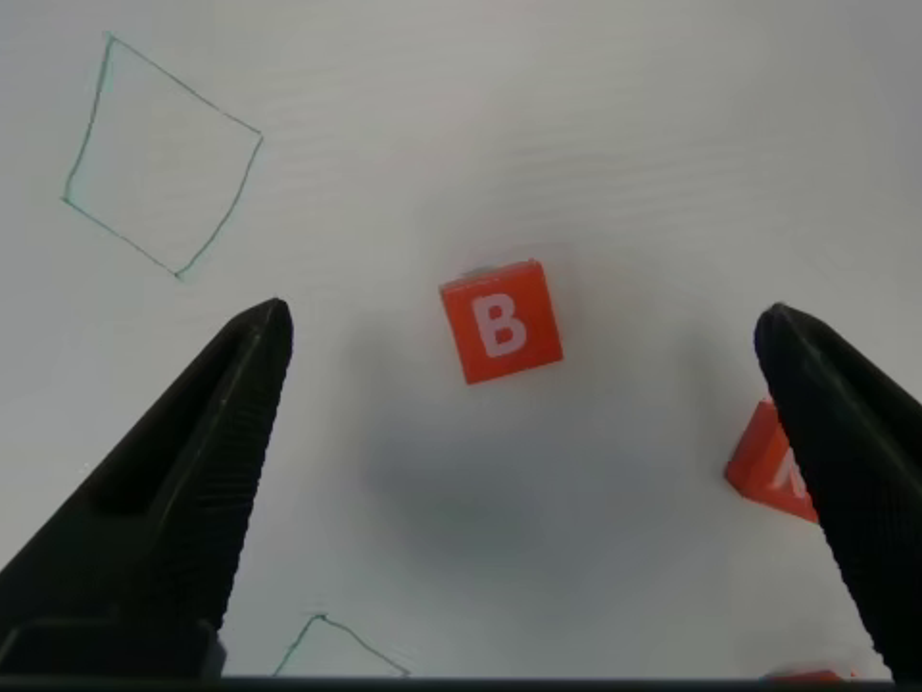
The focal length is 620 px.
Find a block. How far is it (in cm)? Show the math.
Pixel: (496, 304)
Edge pixels: (489, 273), (516, 371)
Apparent span = √((516 - 489)² + (371 - 273)²) = 102 px
Actual span ≈ 2.9 cm
Depth = focal length × actual span / apparent span = 620 × 2.9 / 102 = 17.6 cm
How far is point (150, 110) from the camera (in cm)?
17.7
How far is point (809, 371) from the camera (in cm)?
9.9
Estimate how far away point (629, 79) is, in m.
0.179
